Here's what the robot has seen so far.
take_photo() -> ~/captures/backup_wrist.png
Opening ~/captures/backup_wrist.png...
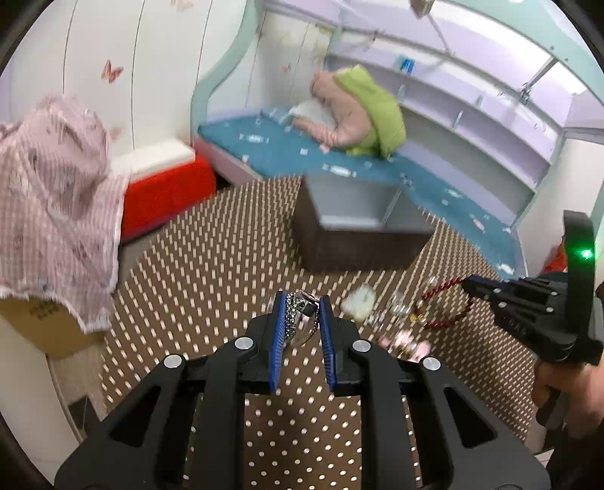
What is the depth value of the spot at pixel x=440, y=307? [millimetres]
242 mm.

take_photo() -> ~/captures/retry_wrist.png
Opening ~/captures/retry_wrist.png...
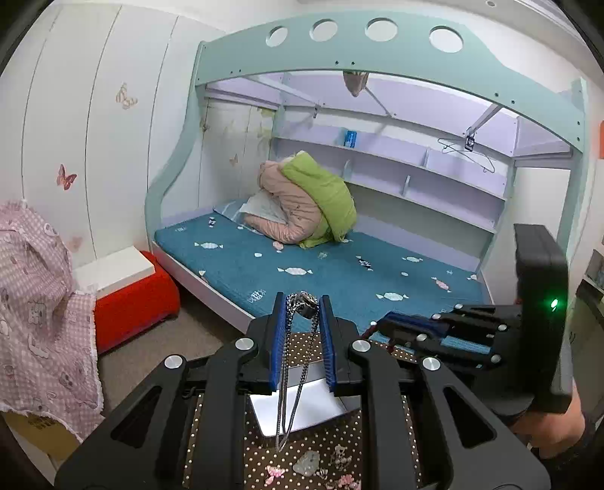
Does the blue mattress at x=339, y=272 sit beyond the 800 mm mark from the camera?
Yes.

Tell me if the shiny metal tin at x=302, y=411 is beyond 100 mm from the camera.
Yes.

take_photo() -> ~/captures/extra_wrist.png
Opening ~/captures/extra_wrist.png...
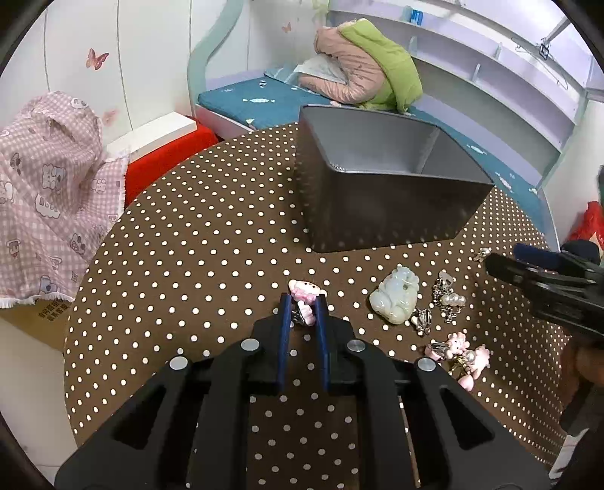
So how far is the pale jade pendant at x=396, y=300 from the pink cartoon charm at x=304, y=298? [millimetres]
58 mm.

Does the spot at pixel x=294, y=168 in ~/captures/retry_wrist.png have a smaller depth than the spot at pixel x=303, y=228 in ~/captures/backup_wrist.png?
No.

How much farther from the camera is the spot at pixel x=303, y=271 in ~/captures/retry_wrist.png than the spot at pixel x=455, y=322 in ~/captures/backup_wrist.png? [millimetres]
937 mm.

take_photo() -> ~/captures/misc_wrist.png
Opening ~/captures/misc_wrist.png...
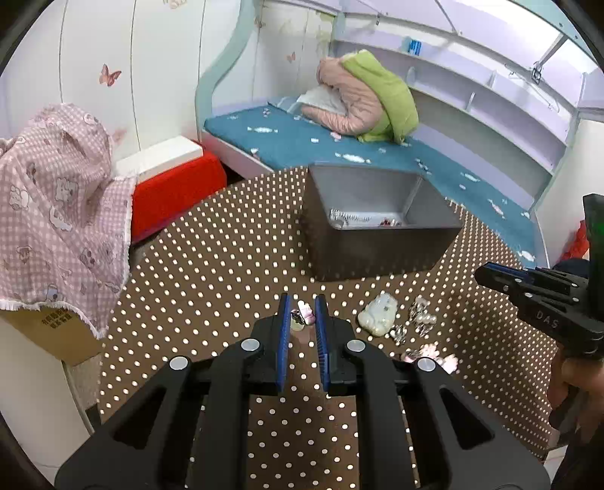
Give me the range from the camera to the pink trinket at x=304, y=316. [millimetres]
120 mm.

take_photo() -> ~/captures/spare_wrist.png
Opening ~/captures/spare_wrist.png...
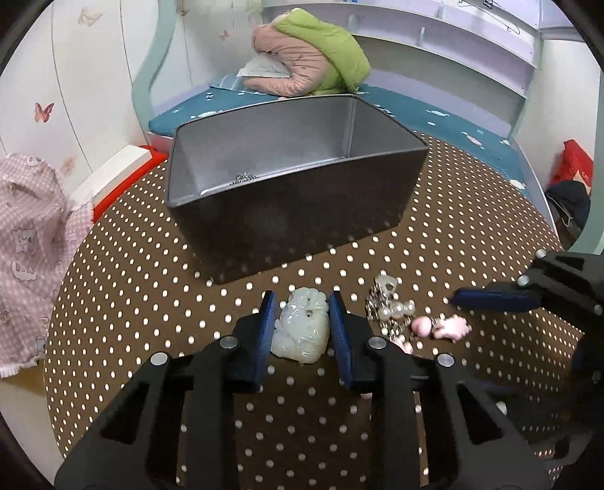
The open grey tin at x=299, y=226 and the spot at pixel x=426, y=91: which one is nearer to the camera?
The open grey tin at x=299, y=226.

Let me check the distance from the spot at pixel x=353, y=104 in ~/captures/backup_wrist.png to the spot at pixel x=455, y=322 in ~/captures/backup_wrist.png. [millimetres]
1277 mm.

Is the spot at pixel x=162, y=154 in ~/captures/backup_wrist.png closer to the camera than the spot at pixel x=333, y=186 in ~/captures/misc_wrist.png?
No.

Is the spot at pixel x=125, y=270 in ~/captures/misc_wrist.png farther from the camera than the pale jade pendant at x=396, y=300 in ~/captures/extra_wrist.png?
Yes.

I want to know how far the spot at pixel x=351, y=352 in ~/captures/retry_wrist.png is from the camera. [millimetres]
69 mm.

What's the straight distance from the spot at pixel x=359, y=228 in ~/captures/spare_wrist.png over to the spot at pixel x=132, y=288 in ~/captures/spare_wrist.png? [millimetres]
162 mm.

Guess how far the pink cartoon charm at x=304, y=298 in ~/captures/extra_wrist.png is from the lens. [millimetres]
126 mm.

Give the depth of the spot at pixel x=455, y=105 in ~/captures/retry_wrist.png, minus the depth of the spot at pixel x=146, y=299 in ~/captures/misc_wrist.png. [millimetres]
948 mm.

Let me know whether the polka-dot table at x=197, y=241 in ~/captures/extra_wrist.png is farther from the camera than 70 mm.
Yes.

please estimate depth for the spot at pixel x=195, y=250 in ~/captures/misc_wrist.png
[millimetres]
211 mm.

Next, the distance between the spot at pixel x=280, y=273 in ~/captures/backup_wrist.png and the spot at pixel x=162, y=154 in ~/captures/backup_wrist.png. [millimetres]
1132 mm.

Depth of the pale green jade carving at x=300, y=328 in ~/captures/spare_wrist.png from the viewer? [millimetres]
107 mm.

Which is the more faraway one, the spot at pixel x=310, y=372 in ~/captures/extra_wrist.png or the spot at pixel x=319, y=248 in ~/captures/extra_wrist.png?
The spot at pixel x=319, y=248 in ~/captures/extra_wrist.png.

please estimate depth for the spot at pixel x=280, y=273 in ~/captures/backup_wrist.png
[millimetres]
234 mm.

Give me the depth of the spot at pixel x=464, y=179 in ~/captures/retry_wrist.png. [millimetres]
1246 mm.

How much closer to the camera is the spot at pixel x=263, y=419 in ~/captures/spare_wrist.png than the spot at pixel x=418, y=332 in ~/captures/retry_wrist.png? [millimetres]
70 mm.

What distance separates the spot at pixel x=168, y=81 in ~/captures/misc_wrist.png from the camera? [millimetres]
858 mm.

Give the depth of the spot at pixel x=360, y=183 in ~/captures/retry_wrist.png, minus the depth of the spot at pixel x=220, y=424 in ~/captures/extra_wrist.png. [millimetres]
1559 mm.

